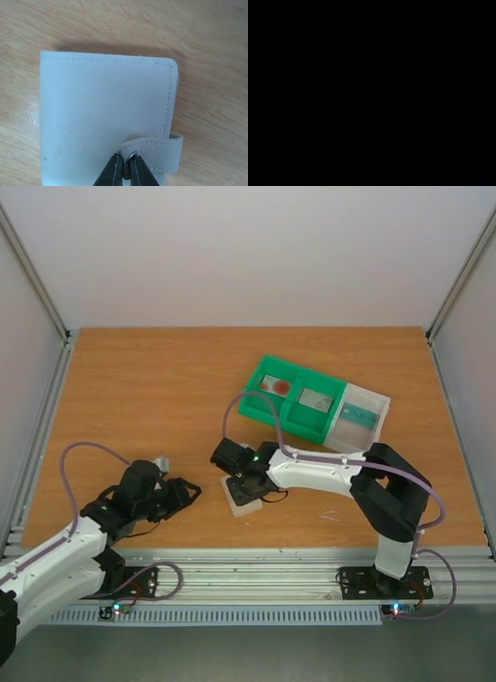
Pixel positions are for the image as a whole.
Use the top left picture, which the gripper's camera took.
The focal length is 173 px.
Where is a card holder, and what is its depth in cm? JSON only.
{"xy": [100, 110], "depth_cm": 9.4}
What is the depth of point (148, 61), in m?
0.09
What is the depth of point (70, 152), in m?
0.10
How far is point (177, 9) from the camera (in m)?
0.10
